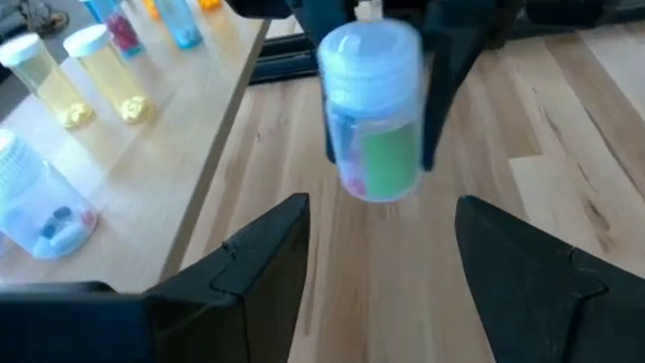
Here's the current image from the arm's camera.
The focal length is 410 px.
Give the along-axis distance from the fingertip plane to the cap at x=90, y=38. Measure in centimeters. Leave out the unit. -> 15.6
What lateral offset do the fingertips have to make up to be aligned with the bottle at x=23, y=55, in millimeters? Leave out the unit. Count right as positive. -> -217
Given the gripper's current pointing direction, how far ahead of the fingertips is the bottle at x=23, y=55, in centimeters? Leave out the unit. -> 16.0
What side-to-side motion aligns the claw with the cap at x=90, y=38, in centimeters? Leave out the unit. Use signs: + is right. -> -17.0
